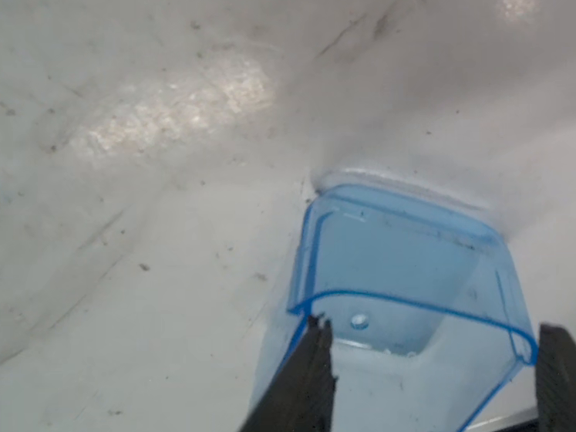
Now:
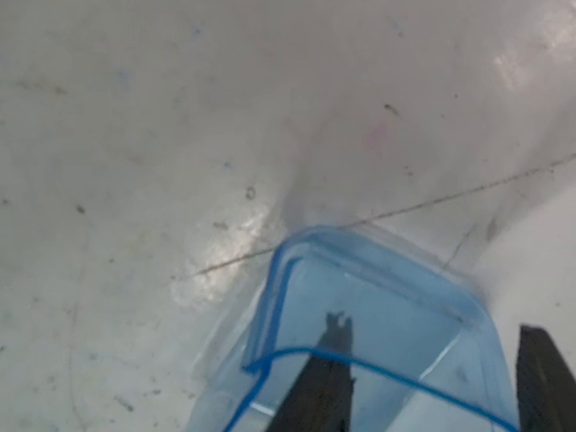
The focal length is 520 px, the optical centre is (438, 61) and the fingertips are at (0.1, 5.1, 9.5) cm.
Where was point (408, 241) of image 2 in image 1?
[289, 8]
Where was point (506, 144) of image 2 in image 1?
out of view
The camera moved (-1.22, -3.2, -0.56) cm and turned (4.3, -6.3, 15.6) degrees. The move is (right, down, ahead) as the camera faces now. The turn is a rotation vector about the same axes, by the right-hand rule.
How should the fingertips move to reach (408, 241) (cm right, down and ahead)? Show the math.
Match in image 1: (289, 8)
Lens distortion: small, but non-square pixels can throw off triangulation
Depth ≈ 11.3 cm
Right of the camera ≈ -0.7 cm
Down from the camera ≈ 3.6 cm
From the fingertips = (right, down, depth) - fingertips = (-0.7, 3.6, 11.3) - (0.1, 5.1, 9.5) = (-0.8, -1.5, 1.8) cm
Between the fingers? no
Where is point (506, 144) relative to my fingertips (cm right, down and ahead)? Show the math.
Match in image 1: out of view, so can't triangulate
Depth ≈ 10.9 cm
Right of the camera = (x - centre x) * depth / focal length = (506 - 438) * 10.9 / 520 = 1.4 cm
Down from the camera = (y - centre y) * depth / focal length = (144 - 61) * 10.9 / 520 = 1.7 cm
From the fingertips = (right, down, depth) - fingertips = (1.4, 1.7, 10.9) - (0.1, 5.1, 9.5) = (1.3, -3.4, 1.4) cm
Between the fingers? no
